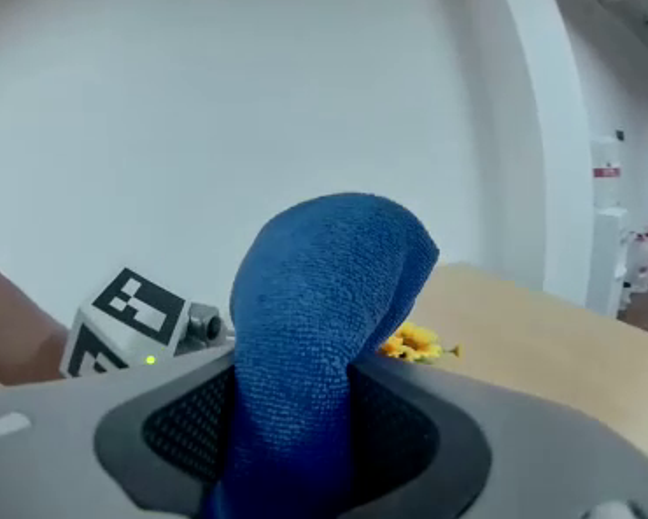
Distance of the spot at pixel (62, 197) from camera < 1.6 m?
Yes
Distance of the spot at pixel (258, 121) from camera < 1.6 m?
Yes
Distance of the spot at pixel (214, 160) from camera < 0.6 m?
No
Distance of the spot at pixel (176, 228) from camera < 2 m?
Yes
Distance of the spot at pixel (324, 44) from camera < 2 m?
Yes
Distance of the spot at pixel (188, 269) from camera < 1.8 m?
Yes
